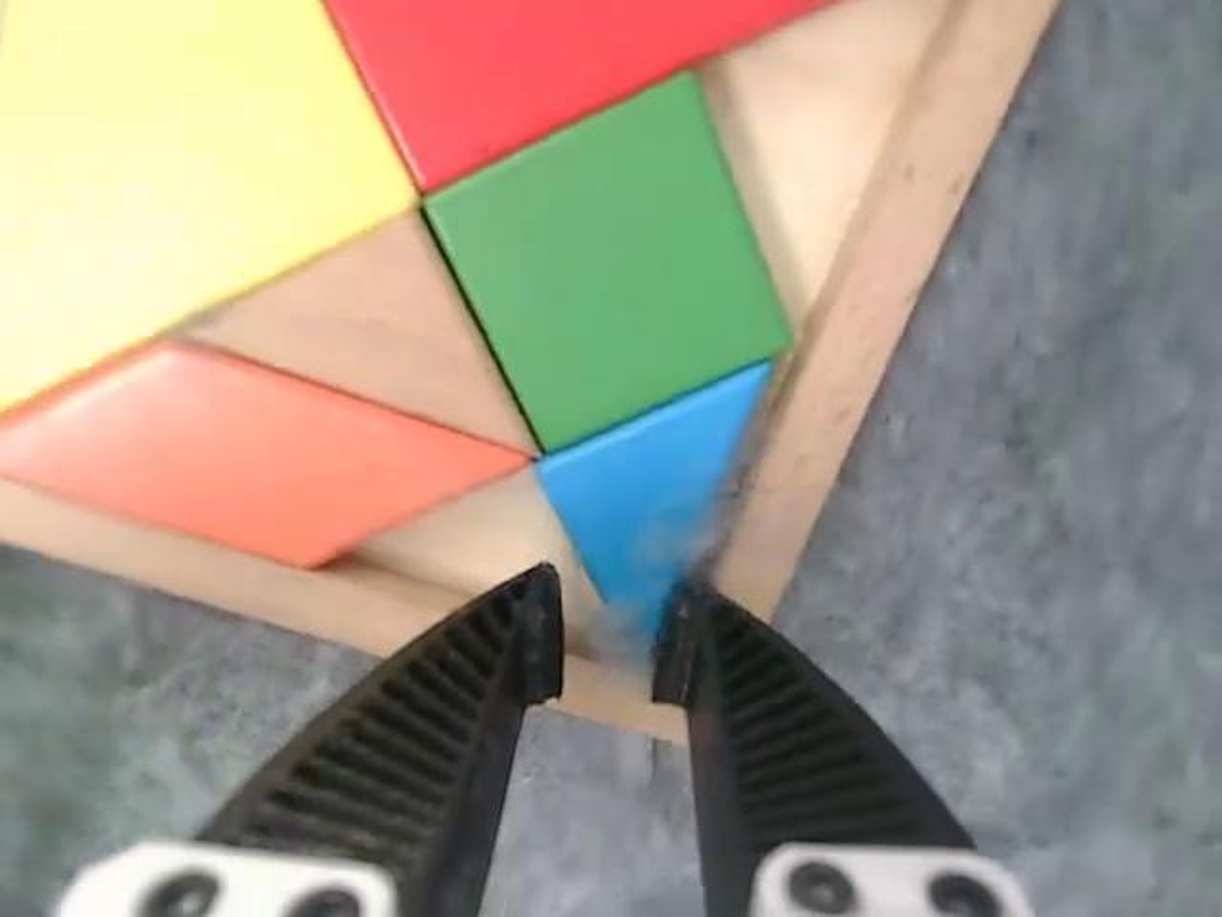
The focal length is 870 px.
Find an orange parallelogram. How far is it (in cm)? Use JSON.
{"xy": [251, 449], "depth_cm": 13.0}
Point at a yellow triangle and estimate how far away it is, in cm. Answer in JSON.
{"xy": [174, 172], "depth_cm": 11.7}
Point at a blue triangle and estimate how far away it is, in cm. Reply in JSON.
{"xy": [640, 497], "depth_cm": 12.9}
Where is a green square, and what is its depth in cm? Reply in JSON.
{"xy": [602, 258], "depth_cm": 11.9}
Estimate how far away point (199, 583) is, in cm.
13.5
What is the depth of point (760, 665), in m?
0.11
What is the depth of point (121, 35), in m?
0.11
